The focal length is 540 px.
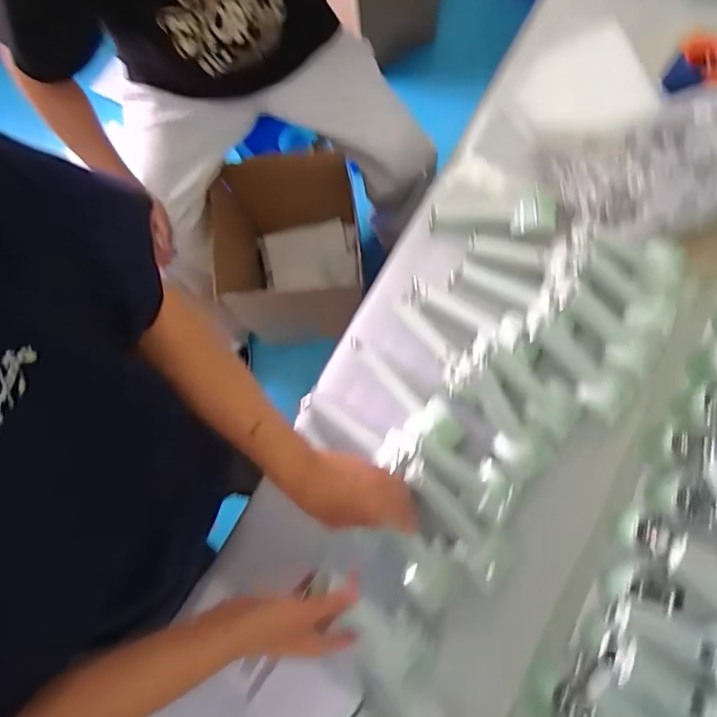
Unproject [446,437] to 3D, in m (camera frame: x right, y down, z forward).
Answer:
(0.107, 0.094, 0.658)

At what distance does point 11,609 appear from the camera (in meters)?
0.383

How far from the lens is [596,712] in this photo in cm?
61.9

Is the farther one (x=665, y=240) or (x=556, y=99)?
(x=556, y=99)

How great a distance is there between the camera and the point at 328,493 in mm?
575

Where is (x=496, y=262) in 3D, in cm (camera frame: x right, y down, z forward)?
(19.3, -13.4, 73.5)

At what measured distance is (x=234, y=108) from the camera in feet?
3.232

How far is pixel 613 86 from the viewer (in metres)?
0.731

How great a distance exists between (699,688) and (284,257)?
3.687 feet

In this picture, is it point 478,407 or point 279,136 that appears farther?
point 279,136

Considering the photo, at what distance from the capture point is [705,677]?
0.607 meters

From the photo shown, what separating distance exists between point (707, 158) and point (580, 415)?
1.224 ft

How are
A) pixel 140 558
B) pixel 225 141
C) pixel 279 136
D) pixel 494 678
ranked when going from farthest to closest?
pixel 279 136, pixel 225 141, pixel 494 678, pixel 140 558

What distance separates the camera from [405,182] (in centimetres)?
106.2

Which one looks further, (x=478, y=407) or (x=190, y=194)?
(x=190, y=194)

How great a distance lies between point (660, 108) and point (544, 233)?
0.800 ft

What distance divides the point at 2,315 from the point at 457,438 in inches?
18.66

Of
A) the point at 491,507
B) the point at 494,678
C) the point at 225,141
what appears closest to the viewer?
the point at 491,507

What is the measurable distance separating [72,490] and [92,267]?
0.520ft

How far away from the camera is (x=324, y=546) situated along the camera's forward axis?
0.686 m

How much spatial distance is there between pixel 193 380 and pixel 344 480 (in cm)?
19.4

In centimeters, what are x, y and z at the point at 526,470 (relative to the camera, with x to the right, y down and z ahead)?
(20.4, 13.4, 65.4)

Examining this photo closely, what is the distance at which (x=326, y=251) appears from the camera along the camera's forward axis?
1.343 metres
